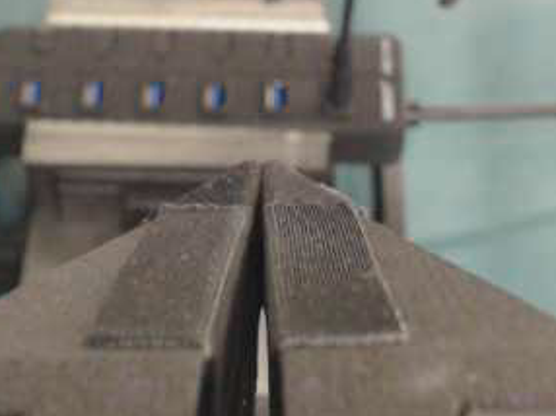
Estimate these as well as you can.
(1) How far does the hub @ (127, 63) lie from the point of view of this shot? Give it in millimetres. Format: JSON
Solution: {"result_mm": 428}
